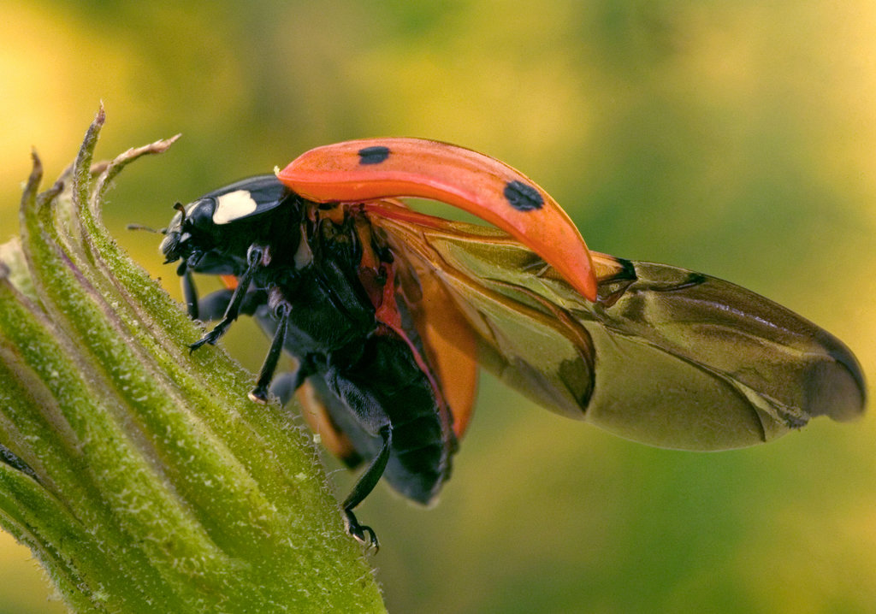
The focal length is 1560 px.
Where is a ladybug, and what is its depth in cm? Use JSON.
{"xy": [482, 306], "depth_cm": 2.9}
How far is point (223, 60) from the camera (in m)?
0.04
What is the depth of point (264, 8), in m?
0.04
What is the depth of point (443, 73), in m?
0.04
